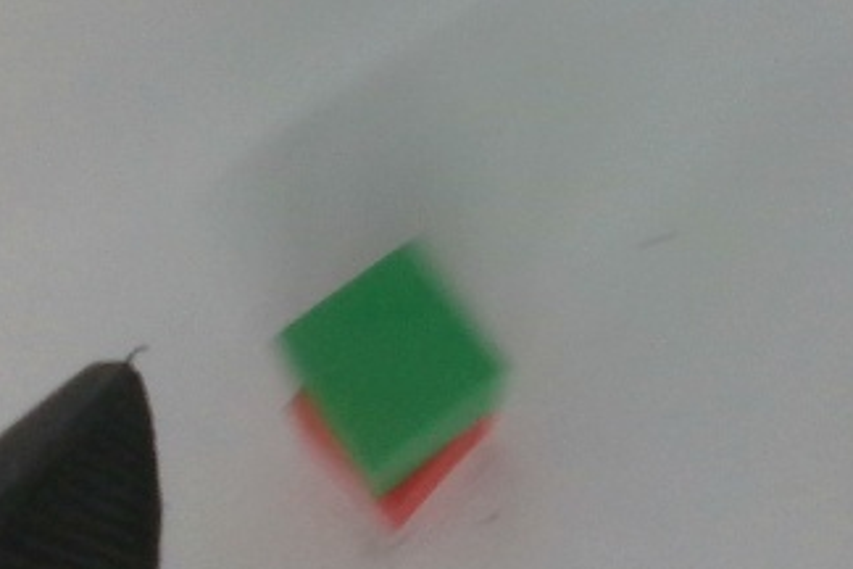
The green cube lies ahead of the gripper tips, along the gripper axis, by 21cm.
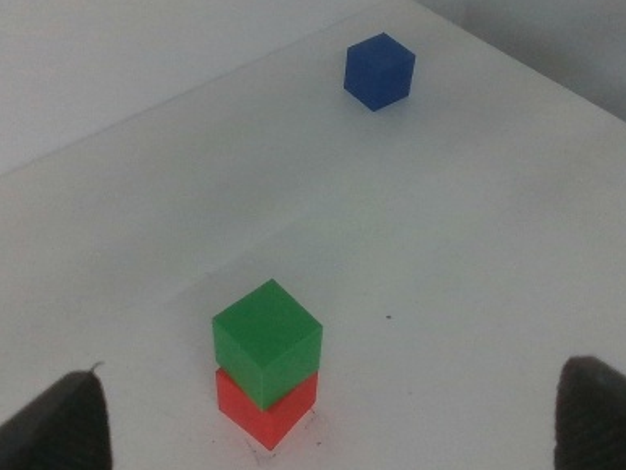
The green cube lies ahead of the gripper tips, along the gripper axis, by 30cm.
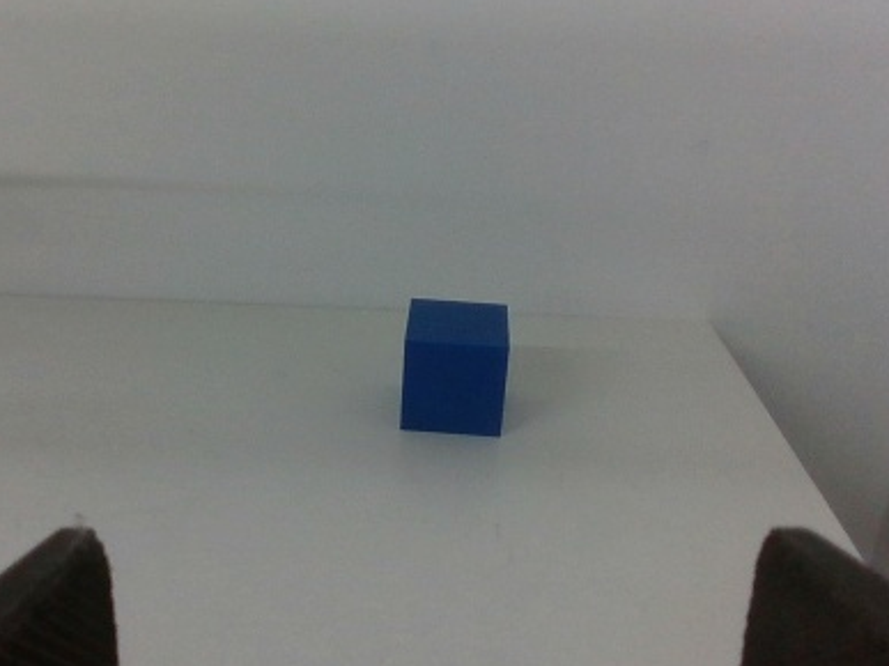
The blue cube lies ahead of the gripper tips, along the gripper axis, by 36cm.
